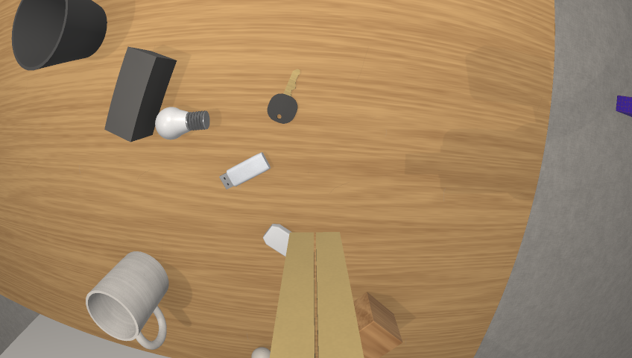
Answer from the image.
**Question:** teleop check: sideways distance from claw to the bulb at (179,122)? A rough figure will do.
**Answer:** left by 114 millimetres

**Question:** How far must I push the gripper forward so the fingertips line up with the key? A rough figure will do.
**Answer:** about 156 millimetres

**Question:** Pick whichever of the plug at (245,171) and the mug at (135,294) is closer to the fingertips.
**Answer:** the plug

**Question:** The key - up or down from the gripper axis in the wrist image?
**Answer:** up

**Question:** Is the surface at (118,51) to your left, gripper-wise?
**Answer:** yes

**Question:** how far in front of the tool tip is the bulb at (179,122), along the approach
A rough figure will do.
**Answer:** about 136 millimetres

